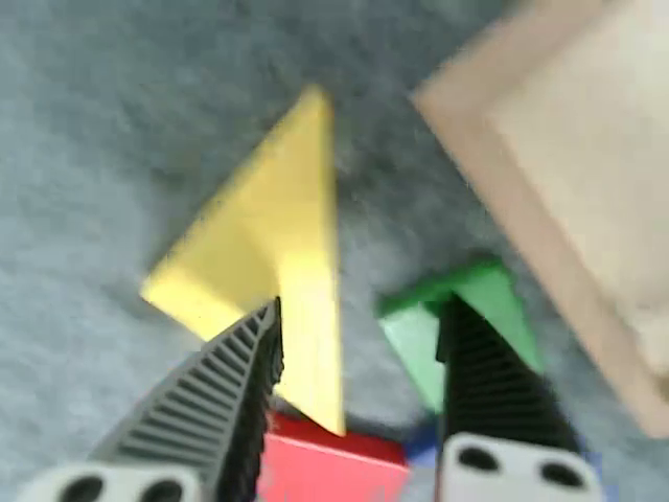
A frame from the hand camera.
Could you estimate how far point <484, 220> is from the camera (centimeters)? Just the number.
11.9
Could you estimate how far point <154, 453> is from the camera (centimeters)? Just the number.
7.8
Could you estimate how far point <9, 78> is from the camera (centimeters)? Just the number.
10.4
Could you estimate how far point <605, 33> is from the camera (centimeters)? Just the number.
10.1
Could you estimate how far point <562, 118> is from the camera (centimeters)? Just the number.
10.8
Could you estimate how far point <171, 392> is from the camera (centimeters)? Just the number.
9.2
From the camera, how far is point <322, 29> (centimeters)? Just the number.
10.1
